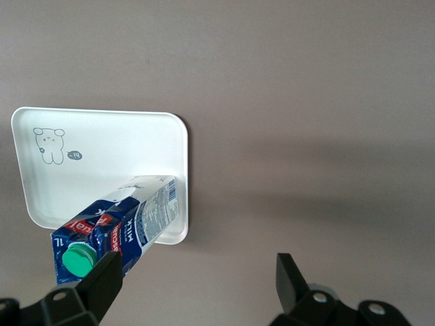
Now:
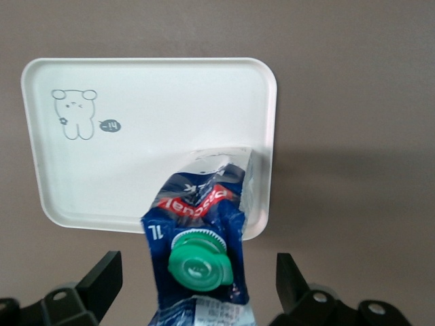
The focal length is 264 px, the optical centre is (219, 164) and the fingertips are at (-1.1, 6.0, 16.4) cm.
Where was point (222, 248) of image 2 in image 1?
[93, 253]
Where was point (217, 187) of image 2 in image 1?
[103, 216]
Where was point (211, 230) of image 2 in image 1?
[87, 243]
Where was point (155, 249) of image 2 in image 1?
[57, 252]
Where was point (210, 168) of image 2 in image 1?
[120, 197]
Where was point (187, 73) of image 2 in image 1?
[126, 120]
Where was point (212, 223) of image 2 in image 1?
[89, 239]
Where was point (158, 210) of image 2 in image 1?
[63, 229]
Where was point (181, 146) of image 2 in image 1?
[125, 172]
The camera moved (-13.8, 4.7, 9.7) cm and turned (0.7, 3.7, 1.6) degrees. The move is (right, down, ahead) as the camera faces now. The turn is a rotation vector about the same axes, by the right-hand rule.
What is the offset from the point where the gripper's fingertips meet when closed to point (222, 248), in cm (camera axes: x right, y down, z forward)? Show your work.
Match in image 1: (93, 253)
Lens distortion: small
Corrected for the turn = (93, 253) rotated by (-0.7, -3.7, -1.6) degrees = (73, 264)
Disparity in x = 73 - 222 = -149 px
Pixels from centre = 73 - 219 = -146 px
Depth = (focal length * move right - pixels from centre * move ahead) / disparity = (264 * (-13.8) - (-146) * 9.7) / (-149) = (-3643.2 - (-1416.2)) / (-149) = -2227 / (-149) = 14.9 cm
Right of the camera = (x - centre x) * depth / focal length = (222 - 219) * 14.9 / 264 = 0.2 cm
Down from the camera = (y - centre y) * depth / focal length = (248 - 164) * 14.9 / 264 = 4.7 cm
Offset = (right, down, depth) - fingertips = (0.2, 4.7, 14.9) - (-1.1, 6.0, 16.4) = (1.3, -1.3, -1.5) cm
If I closed now, would that point be between the fingertips? maybe
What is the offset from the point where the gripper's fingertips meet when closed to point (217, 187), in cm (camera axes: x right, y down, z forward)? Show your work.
Match in image 1: (103, 216)
Lens distortion: small
Corrected for the turn = (103, 216) rotated by (-0.7, -3.7, -1.6) degrees = (83, 225)
Disparity in x = 83 - 217 = -134 px
Pixels from centre = 83 - 219 = -136 px
Depth = (focal length * move right - pixels from centre * move ahead) / disparity = (264 * (-13.8) - (-136) * 9.7) / (-134) = (-3643.2 - (-1319.2)) / (-134) = -2324 / (-134) = 17.3 cm
Right of the camera = (x - centre x) * depth / focal length = (217 - 219) * 17.3 / 264 = -0.1 cm
Down from the camera = (y - centre y) * depth / focal length = (187 - 164) * 17.3 / 264 = 1.5 cm
Offset = (right, down, depth) - fingertips = (-0.1, 1.5, 17.3) - (-1.1, 6.0, 16.4) = (1.0, -4.5, 0.9) cm
If I closed now, would that point be between the fingertips? no
